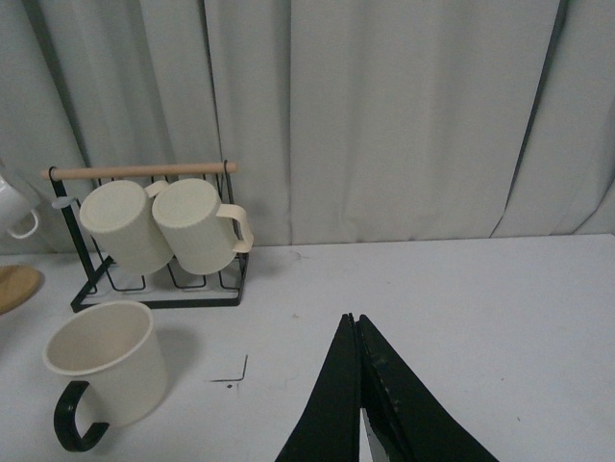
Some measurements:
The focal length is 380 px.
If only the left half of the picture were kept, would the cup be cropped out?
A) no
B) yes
A
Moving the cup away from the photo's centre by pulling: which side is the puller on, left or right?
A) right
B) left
B
